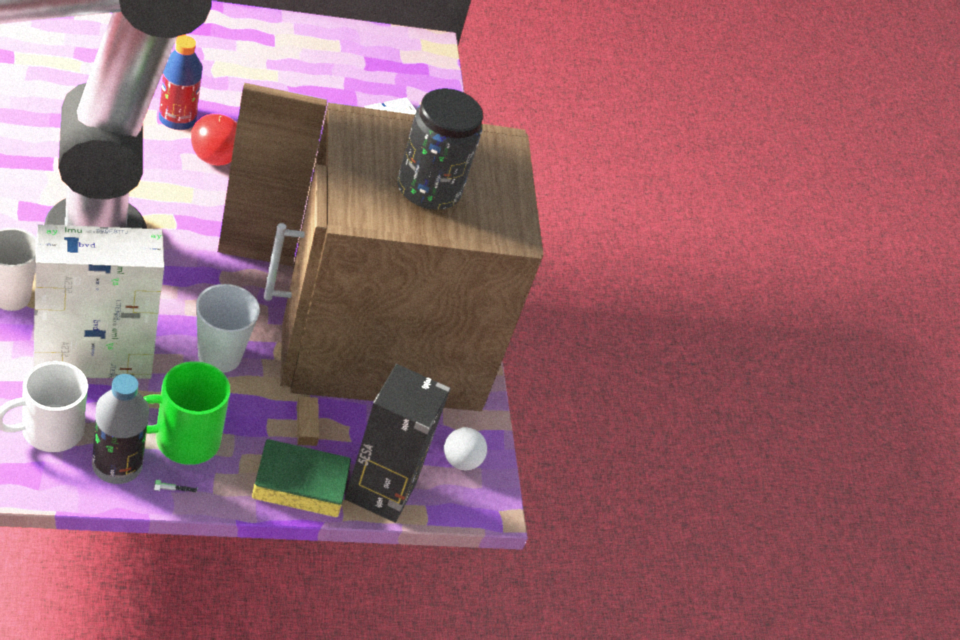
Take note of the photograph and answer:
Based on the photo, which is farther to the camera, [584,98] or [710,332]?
[584,98]

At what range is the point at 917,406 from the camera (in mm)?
3281

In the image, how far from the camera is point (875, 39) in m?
4.23

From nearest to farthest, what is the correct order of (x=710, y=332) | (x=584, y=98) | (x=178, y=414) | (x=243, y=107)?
1. (x=178, y=414)
2. (x=243, y=107)
3. (x=710, y=332)
4. (x=584, y=98)

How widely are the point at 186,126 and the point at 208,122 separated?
9.0 centimetres

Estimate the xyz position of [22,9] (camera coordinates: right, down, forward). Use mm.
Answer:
(-535, -363, 1715)

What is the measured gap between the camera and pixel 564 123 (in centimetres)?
364.2

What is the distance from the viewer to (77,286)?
70.36 inches

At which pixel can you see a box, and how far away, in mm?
[98, 298], 1810 mm

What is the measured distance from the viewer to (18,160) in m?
2.15

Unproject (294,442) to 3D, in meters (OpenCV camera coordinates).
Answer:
(-0.244, 0.161, 1.934)

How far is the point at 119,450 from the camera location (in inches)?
69.90

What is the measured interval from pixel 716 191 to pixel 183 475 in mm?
2060

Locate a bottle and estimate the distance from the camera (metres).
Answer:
[120,432], 1.749 metres

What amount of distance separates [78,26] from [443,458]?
977mm

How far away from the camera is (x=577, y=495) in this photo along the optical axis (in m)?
2.89

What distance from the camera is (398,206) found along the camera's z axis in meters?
1.82

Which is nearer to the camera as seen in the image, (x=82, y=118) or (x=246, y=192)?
(x=82, y=118)

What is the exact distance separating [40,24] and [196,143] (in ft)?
1.26
